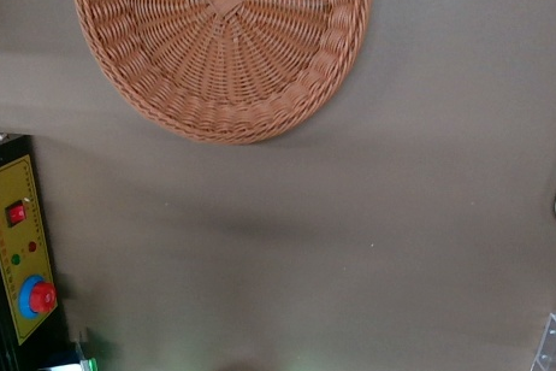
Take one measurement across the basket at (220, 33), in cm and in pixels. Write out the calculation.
True size ≈ 27.8 cm
Edge pixels: (89, 45), (361, 45)
Apparent size = 361 - 89 = 272 px
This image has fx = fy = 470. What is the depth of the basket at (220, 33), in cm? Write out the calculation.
Distance from the camera = focal length × true size / apparent size = 470 × 27.8 / 272 = 48.0 cm
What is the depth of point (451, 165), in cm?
55.3
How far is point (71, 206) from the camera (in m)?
0.629
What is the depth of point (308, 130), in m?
0.552
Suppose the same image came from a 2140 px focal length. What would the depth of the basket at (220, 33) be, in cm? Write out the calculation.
Distance from the camera = focal length × true size / apparent size = 2140 × 27.8 / 272 = 218.7 cm
